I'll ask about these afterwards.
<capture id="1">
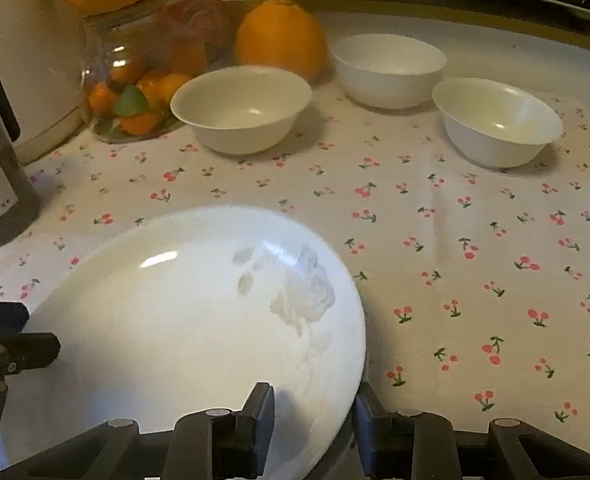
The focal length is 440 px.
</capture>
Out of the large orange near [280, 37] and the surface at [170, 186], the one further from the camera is the large orange near [280, 37].
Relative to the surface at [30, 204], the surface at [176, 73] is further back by 7.1 cm.
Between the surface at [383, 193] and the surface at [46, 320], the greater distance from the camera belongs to the surface at [383, 193].
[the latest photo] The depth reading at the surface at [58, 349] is 17.8 cm.
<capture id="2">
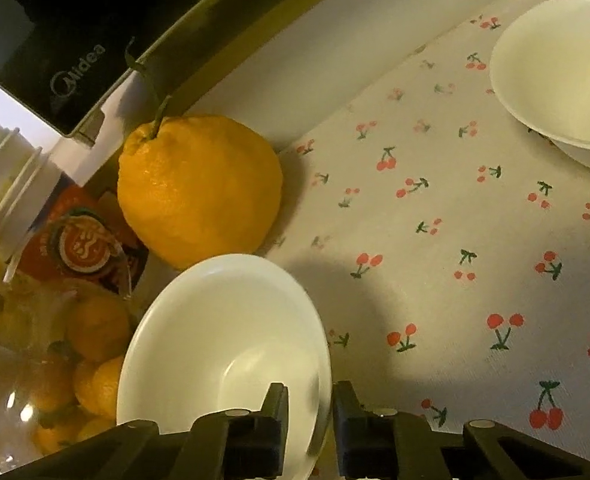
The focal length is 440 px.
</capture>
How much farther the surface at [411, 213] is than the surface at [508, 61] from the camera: 4.2 cm.
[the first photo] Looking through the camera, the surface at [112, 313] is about 20.4 cm away.
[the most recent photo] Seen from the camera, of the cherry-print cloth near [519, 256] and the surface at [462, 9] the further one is the surface at [462, 9].
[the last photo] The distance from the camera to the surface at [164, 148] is 22.3 cm.
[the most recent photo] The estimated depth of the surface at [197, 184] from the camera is 22.4 cm.
